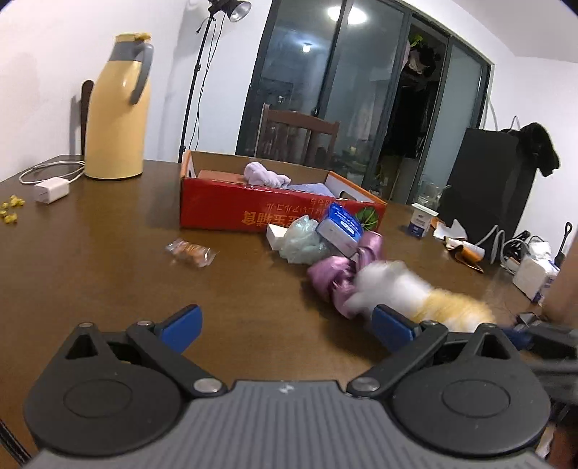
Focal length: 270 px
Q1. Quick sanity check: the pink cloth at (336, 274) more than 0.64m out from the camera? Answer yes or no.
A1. No

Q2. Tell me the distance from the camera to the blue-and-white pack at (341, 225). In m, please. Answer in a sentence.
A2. I'd estimate 0.302m.

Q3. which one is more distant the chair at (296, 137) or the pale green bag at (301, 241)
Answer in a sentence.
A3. My answer is the chair.

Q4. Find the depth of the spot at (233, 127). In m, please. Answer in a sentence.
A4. The camera is 1.865m from the spot at (233, 127).

